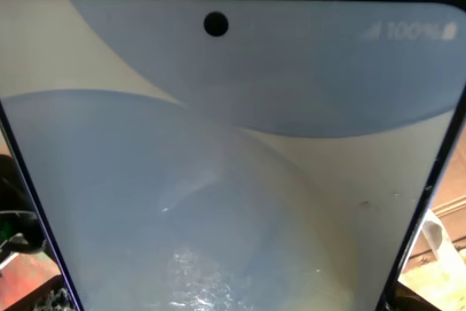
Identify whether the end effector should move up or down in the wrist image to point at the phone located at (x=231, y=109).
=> Up
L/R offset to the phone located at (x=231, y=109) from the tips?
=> Right 0.1 centimeters
